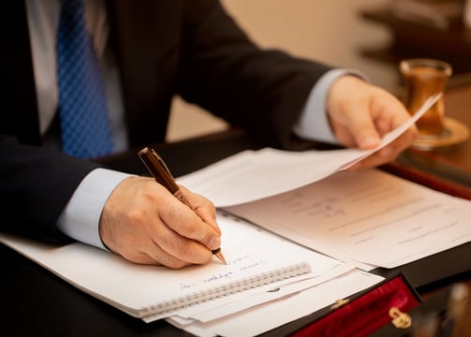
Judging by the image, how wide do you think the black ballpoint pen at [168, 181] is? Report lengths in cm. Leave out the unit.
1.2
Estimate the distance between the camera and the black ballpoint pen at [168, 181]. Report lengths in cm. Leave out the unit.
96.8
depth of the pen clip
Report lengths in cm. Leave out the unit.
96.9
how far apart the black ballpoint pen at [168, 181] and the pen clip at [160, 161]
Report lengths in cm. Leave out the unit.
1.9
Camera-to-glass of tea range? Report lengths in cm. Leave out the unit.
125.8
